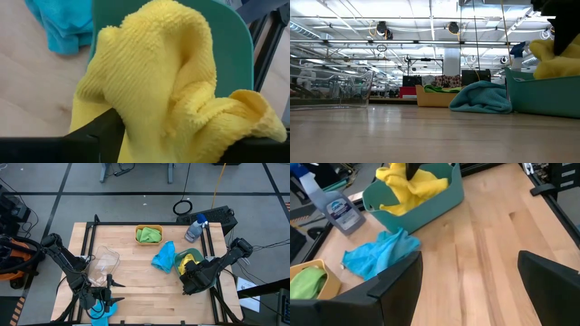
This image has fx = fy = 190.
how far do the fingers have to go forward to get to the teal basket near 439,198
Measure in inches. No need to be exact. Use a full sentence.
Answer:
The fingertips would draw even with the teal basket near 439,198 after a forward move of 16 inches.
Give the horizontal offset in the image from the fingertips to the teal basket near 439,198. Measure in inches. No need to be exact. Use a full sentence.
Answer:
With respect to the gripper tips, the lateral displacement of the teal basket near 439,198 is 2 inches left.
